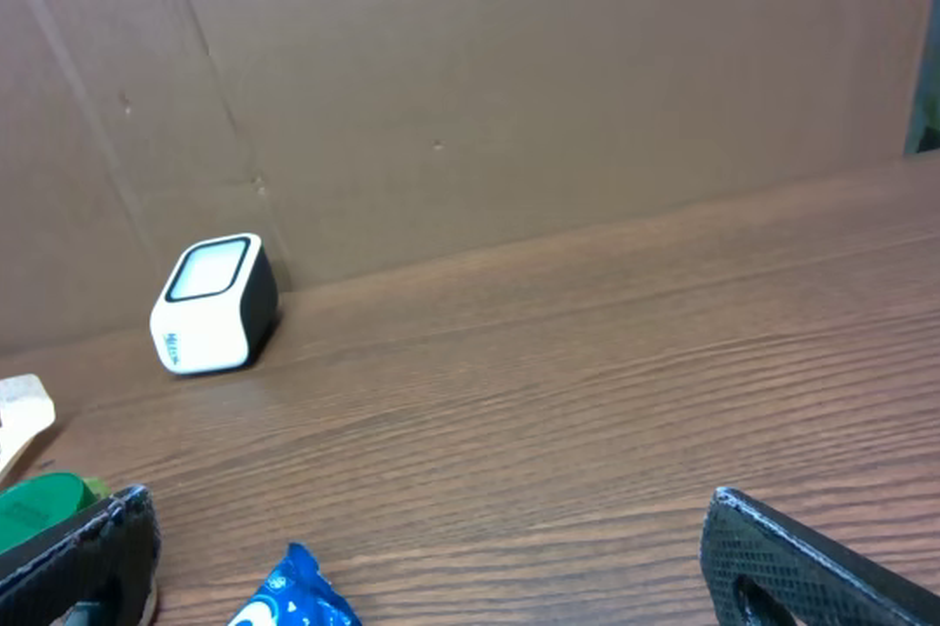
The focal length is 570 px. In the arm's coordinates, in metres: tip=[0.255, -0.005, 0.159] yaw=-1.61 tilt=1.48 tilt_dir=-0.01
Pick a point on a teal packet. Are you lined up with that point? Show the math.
Teal packet: at (298, 600)
Spot straight below the gripper: below the image
Gap right in the image ≈ -0.090 m
Gap up in the image ≈ 0.086 m
Image right, in the arm's axes = (cos(yaw), sin(yaw)) = (cos(-1.61), sin(-1.61)) = (-0.039, -0.999)
Image up, in the arm's axes = (-sin(yaw), cos(yaw)) = (0.999, -0.039)
Move = gap right * image right + gap up * image up = -0.090 * (-0.039, -0.999) + 0.086 * (0.999, -0.039) = (0.089, 0.087) m
New position = tip + move = (0.255, -0.005) + (0.089, 0.087) = (0.344, 0.082) m
Distance to move = sqrt(0.089^2 + 0.087^2) = 0.124 m
Lined up (within 0.02 m)? 0.124 >= 0.02, so no
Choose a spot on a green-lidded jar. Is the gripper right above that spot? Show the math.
Green-lidded jar: at (42, 501)
Spot straight below the gripper: below the image
Gap right in the image ≈ -0.213 m
Gap up in the image ≈ 0.122 m
Image right, in the arm's axes = (cos(yaw), sin(yaw)) = (cos(-1.61), sin(-1.61)) = (-0.039, -0.999)
Image up, in the arm's axes = (-sin(yaw), cos(yaw)) = (0.999, -0.039)
Move = gap right * image right + gap up * image up = -0.213 * (-0.039, -0.999) + 0.122 * (0.999, -0.039) = (0.130, 0.208) m
New position = tip + move = (0.255, -0.005) + (0.130, 0.208) = (0.385, 0.203) m
Distance to move = sqrt(0.130^2 + 0.208^2) = 0.245 m
Lined up (within 0.02 m)? 0.245 >= 0.02, so no
